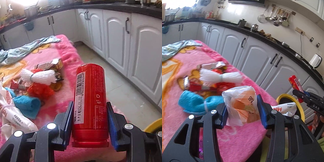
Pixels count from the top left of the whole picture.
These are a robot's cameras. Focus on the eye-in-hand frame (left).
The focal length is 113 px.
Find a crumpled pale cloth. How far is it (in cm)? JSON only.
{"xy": [5, 56], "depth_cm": 57.0}
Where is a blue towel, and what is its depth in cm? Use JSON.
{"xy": [27, 103], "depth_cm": 25.2}
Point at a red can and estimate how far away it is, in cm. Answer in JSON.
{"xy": [89, 101], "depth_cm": 10.1}
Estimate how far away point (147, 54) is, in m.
0.679
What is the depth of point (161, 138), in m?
0.060
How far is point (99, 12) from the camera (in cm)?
101.9
